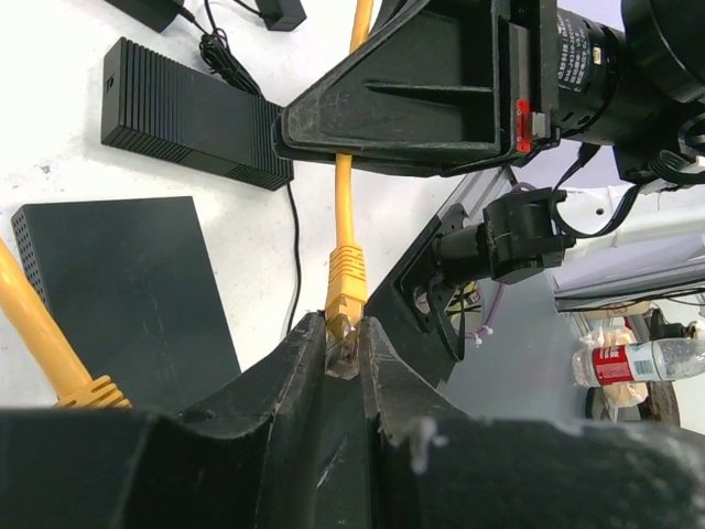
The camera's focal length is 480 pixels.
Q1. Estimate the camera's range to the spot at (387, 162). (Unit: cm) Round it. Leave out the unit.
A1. 19

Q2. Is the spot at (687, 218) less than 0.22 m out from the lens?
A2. nope

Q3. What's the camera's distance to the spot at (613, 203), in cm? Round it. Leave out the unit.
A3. 44

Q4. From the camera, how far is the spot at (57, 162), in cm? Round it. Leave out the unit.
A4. 29

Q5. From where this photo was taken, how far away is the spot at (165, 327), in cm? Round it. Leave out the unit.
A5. 28

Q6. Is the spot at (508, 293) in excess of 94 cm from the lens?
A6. nope

